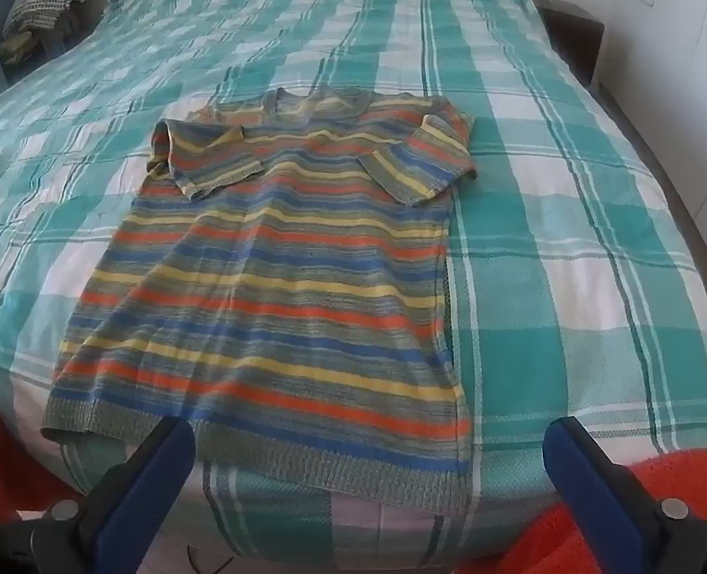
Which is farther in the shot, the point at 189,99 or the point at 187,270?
the point at 189,99

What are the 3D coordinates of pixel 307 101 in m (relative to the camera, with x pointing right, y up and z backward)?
(-0.069, 0.276, -0.564)

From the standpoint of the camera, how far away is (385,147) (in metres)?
0.482

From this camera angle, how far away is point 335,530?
279mm

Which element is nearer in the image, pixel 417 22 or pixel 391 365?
pixel 391 365

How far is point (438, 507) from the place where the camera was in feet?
0.811

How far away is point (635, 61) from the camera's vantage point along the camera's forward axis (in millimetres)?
1291

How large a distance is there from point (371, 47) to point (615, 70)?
5.047 ft

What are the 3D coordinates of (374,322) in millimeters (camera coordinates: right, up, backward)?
(17, -28, -329)

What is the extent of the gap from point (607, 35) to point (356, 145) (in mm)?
1961

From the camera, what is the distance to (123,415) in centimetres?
28.5

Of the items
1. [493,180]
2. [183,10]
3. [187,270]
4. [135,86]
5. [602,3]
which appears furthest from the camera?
[602,3]

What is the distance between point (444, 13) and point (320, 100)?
75.2cm

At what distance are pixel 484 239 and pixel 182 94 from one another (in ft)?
1.942

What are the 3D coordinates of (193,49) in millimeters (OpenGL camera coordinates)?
(-409, 603, -858)

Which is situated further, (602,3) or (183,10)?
(602,3)

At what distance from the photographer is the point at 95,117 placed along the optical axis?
0.634m

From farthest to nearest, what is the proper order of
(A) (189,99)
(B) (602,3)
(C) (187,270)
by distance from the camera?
(B) (602,3)
(A) (189,99)
(C) (187,270)

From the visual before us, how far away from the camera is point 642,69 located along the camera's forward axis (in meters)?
1.250

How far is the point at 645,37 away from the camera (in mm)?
1177

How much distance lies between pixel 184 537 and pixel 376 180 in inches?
16.81

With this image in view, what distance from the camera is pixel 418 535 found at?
27.2 centimetres

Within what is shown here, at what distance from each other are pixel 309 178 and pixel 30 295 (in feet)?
1.172
